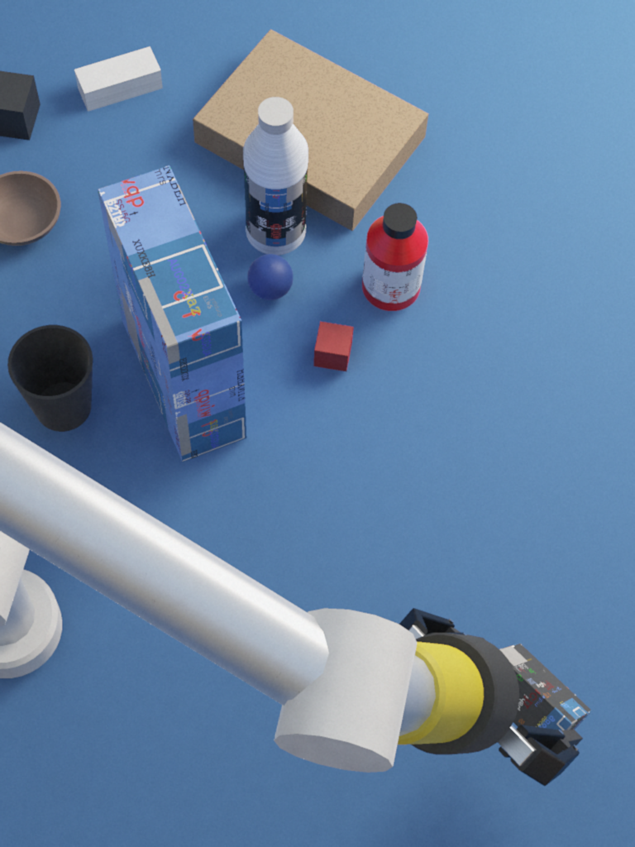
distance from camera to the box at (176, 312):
114 centimeters
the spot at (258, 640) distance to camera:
81 centimeters
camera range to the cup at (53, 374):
134 centimeters
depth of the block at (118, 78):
147 centimeters
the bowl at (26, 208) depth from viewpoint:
143 centimeters
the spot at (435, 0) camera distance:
156 centimeters
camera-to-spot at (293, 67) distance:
147 centimeters
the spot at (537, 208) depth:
145 centimeters
